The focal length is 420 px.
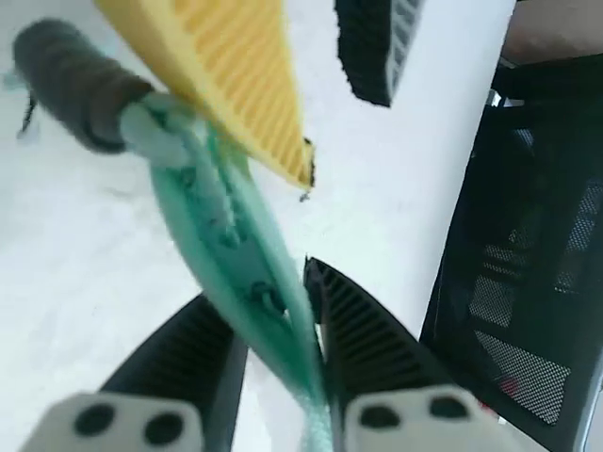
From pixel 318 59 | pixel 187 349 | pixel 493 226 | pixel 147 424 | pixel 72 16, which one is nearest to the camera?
pixel 147 424

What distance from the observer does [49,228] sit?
8.81 inches

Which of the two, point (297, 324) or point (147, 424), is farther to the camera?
point (297, 324)

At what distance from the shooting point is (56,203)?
0.223 metres

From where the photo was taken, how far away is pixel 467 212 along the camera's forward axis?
0.626 meters

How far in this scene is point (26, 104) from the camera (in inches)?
8.07

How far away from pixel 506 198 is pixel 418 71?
0.260 m

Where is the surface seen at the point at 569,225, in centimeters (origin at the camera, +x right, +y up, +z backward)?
(30.0, 0.1, -49.6)

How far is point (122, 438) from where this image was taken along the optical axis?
0.069 meters

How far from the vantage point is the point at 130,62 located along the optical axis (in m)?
0.236

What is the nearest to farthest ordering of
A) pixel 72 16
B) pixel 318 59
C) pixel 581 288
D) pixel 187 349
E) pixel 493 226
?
pixel 187 349
pixel 72 16
pixel 318 59
pixel 581 288
pixel 493 226

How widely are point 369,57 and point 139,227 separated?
18.9cm

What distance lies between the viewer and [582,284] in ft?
1.523

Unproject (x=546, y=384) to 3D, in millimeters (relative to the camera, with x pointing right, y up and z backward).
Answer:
(272, -183, -493)

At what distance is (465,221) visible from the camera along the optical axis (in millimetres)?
624

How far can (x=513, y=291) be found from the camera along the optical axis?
54.7 centimetres

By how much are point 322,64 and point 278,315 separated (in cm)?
27.0

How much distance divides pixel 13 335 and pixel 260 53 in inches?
8.55

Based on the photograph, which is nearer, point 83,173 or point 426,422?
point 426,422

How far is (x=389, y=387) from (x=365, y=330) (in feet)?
0.061

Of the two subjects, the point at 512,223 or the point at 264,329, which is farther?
the point at 512,223

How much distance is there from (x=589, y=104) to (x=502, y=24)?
155mm

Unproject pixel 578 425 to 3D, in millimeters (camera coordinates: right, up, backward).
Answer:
(284, -212, -451)
